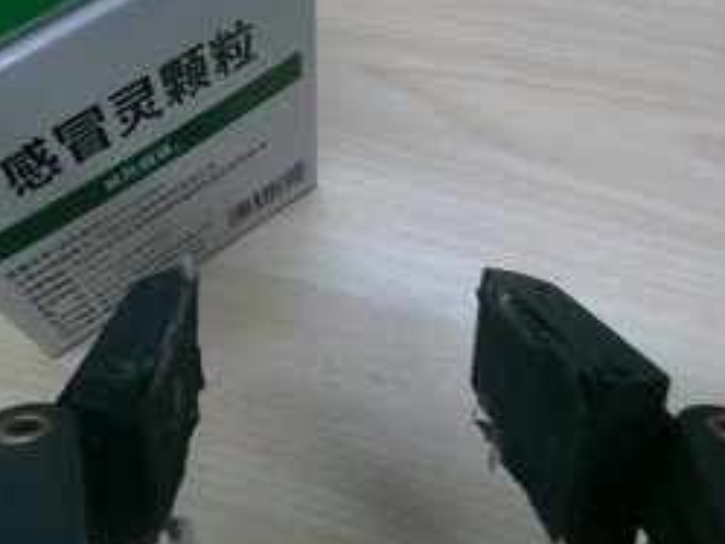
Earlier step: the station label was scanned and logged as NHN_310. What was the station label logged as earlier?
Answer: NHN_310
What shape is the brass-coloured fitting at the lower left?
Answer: A round ring
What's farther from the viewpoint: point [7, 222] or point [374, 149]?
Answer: I'd go with point [374, 149].
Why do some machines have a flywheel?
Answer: A flywheel stores rotational energy and helps keep the machine's speed steady.
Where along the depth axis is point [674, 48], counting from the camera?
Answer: About 19.1 centimetres.
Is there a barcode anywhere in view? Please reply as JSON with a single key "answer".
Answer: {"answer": "yes"}
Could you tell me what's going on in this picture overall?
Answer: Two dark gripper jaws are held open over a pale wood-grain surface, with nothing between them. At the upper left stands a whitish box with a green stripe and black Chinese lettering.
